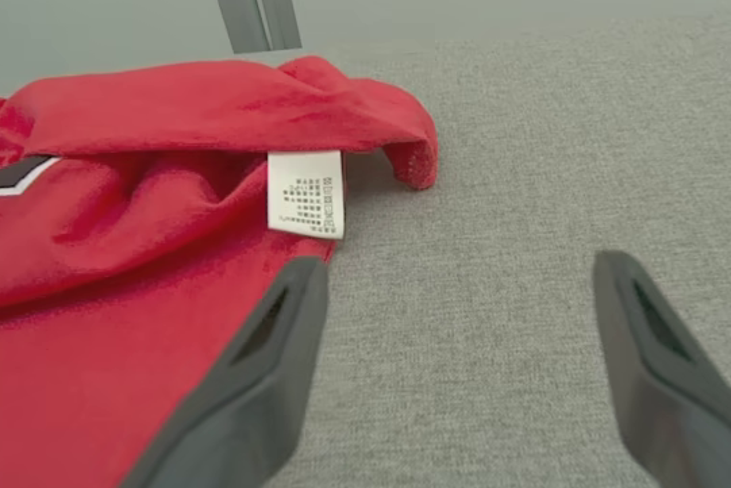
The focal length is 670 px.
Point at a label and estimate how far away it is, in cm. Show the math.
Position in the image: (306, 173)
Edges: (306, 153), (306, 234)
Span in the image = 234 - 153 = 81 px
Actual span ≈ 3.0 cm
Depth = focal length * actual span / span in the image = 670 * 3.0 / 81 = 24.8 cm
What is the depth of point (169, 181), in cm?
23.5
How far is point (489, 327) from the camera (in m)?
0.21
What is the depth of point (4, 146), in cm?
26.2
